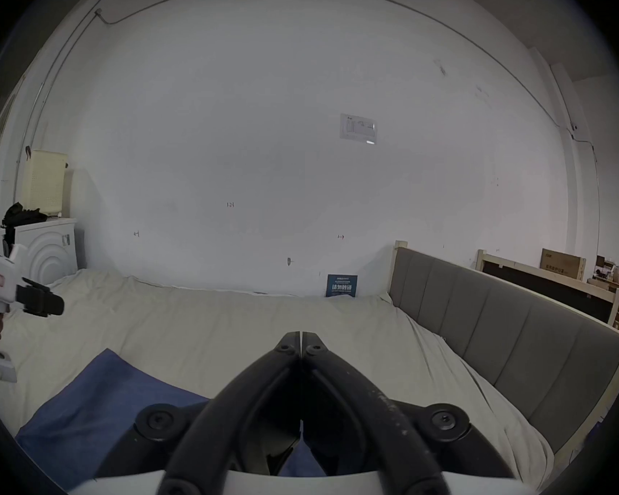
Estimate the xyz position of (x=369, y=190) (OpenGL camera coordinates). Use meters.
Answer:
(0.340, 0.325, -1.108)

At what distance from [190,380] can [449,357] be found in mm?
751

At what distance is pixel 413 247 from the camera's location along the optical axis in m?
1.191

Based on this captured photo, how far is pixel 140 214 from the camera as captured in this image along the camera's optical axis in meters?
0.974

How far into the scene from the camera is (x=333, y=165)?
1065 millimetres

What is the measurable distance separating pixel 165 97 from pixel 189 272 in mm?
1147

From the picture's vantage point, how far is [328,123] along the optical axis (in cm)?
102.4

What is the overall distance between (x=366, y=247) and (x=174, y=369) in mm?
1068

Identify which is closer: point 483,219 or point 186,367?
point 186,367

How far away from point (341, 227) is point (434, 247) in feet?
2.202

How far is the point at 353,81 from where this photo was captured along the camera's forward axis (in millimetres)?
988

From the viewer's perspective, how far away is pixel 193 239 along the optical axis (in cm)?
103.7

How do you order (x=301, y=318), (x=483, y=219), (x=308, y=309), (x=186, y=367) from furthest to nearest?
1. (x=483, y=219)
2. (x=308, y=309)
3. (x=301, y=318)
4. (x=186, y=367)

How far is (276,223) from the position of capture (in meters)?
1.080

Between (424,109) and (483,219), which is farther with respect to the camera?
(483,219)

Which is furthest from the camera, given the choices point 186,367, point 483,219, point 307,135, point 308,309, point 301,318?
point 483,219

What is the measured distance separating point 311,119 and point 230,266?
3.089 ft

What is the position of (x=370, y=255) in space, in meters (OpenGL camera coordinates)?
(0.356, -0.045, -1.165)

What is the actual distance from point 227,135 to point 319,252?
84.7 cm

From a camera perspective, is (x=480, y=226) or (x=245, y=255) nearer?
(x=245, y=255)

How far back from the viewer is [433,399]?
0.366 meters

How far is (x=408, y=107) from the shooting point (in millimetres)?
1047

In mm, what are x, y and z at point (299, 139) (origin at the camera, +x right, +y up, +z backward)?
(-51, 593, -1023)
